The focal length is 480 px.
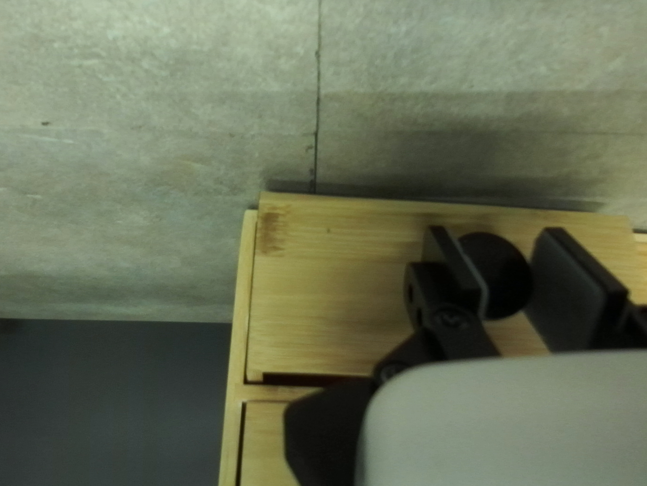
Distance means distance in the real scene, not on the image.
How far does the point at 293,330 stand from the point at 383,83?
0.287ft

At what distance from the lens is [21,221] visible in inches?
9.48

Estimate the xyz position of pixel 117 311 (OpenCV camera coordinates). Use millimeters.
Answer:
(-180, 60, 414)

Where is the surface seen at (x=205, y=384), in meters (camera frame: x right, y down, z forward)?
(-0.116, 0.138, 0.464)

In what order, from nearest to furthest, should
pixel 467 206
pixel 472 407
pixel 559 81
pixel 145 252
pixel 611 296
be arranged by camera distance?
pixel 472 407
pixel 611 296
pixel 559 81
pixel 467 206
pixel 145 252

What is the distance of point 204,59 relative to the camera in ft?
0.444

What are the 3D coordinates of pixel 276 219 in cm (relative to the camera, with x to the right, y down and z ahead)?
(-1.8, -0.9, 18.6)

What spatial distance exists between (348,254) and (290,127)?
0.172 feet

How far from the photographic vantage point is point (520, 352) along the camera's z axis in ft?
0.577

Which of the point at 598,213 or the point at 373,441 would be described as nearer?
the point at 373,441

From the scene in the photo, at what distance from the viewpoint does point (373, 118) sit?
16.1 cm

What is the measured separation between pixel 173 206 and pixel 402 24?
13.9 cm

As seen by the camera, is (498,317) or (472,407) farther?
(498,317)

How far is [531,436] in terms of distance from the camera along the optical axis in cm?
6.9

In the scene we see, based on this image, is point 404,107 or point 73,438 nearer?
point 404,107

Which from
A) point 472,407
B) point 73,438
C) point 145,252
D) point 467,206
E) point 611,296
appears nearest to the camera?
point 472,407

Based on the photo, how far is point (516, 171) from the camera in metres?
0.192

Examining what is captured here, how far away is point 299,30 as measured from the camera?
126 millimetres

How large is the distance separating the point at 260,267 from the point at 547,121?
0.111m

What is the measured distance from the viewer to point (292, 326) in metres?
0.170

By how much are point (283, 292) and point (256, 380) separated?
32mm

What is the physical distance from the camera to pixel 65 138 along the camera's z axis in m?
0.173

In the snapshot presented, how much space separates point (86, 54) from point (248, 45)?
47 millimetres
